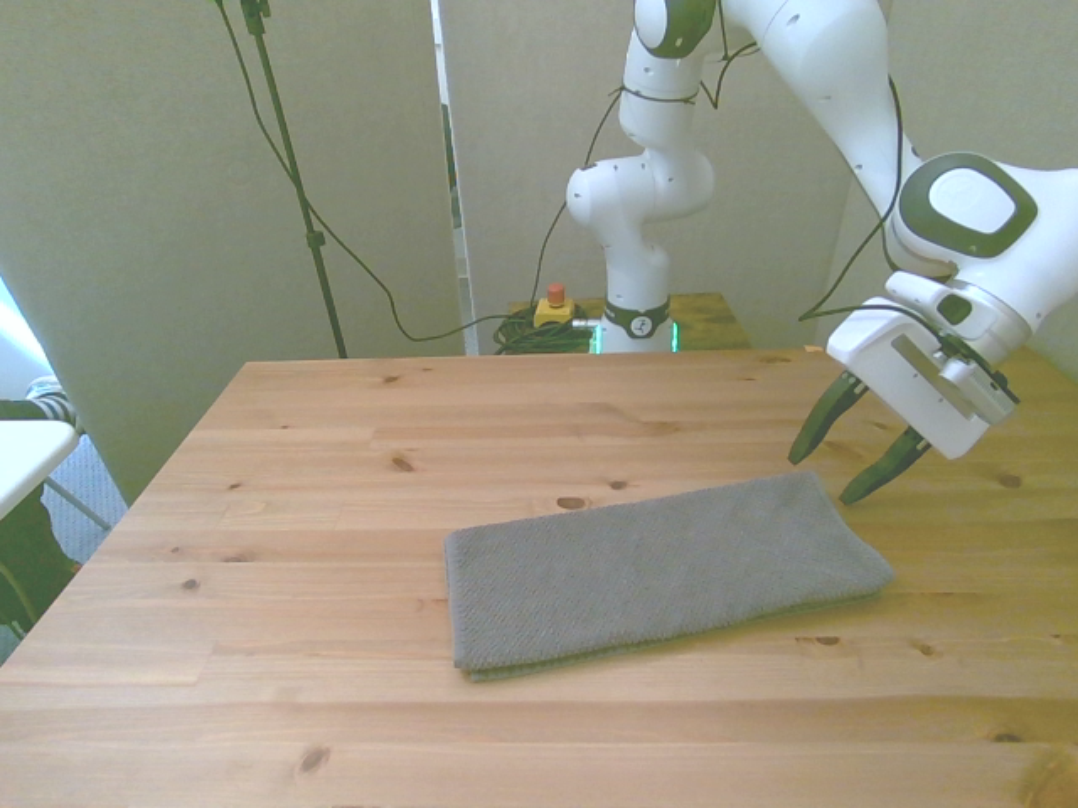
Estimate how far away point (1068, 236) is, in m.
0.55
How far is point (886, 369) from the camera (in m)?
0.60
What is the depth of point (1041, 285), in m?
0.56
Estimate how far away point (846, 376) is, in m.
0.62
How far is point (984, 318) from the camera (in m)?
0.57
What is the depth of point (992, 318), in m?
0.57
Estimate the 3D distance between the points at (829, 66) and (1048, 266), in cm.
28.4
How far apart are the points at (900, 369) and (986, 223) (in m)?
0.14
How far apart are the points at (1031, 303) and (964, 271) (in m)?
0.06
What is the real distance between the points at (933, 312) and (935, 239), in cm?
7.8
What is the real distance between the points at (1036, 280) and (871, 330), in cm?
14.3
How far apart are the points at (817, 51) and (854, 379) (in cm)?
33.4
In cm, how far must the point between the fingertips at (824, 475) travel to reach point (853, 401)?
8.7
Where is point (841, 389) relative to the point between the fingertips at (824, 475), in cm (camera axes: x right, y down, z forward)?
-0.2, -8.6, -4.1
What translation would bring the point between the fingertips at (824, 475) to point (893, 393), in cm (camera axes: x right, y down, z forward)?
4.3, -8.3, -5.0
